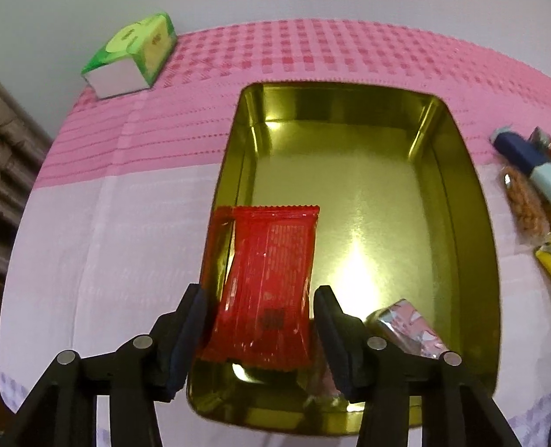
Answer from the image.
Taking depth into account, the red packet seen at column 270, row 283 and the surface at column 98, row 366 are 4.3 inches apart.
In this photo, of the silvery sweet seen at column 406, row 327 and the surface at column 117, row 85, the more distant one is the surface at column 117, row 85.
The additional distance from the camera to the red packet seen at column 270, row 283, beyond the surface at column 390, row 316, is 0.8 inches.
